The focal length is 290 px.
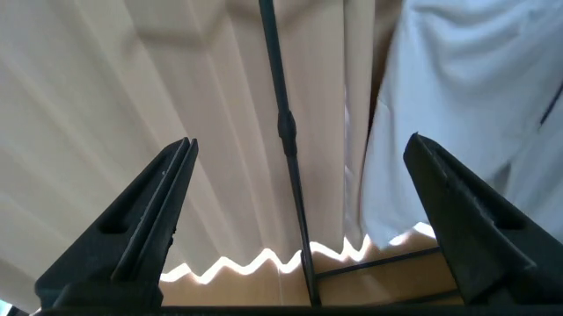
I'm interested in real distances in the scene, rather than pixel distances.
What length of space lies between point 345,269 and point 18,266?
1303mm

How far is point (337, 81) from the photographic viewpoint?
26.82 inches

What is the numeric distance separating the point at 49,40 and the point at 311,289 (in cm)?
102.8

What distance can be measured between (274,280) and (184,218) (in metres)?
0.477

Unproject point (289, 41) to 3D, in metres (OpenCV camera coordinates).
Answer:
(0.028, -0.268, 0.662)

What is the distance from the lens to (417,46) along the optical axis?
22.48 inches

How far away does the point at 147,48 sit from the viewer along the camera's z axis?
1.923 feet

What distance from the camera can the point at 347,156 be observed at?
853 millimetres

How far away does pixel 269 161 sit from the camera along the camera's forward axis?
850 millimetres

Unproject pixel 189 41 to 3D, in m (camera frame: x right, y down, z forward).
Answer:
(-0.188, -0.252, 0.623)

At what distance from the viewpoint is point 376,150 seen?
80.4 centimetres

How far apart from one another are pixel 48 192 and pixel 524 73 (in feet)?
4.065

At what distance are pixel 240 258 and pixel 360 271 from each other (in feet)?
1.639

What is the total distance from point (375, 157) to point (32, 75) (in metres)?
0.847

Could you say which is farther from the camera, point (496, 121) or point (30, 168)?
point (30, 168)

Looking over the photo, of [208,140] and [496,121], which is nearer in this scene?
[496,121]

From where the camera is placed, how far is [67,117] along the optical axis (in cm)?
70.2

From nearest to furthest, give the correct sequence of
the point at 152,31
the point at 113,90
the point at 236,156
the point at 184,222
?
the point at 152,31
the point at 113,90
the point at 236,156
the point at 184,222

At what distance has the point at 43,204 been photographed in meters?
0.917

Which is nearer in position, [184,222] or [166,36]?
[166,36]

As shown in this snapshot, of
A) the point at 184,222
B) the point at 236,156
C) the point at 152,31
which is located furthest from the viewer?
the point at 184,222

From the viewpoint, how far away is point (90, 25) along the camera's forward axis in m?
0.590

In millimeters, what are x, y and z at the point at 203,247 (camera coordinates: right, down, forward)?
(-307, 368, 1211)
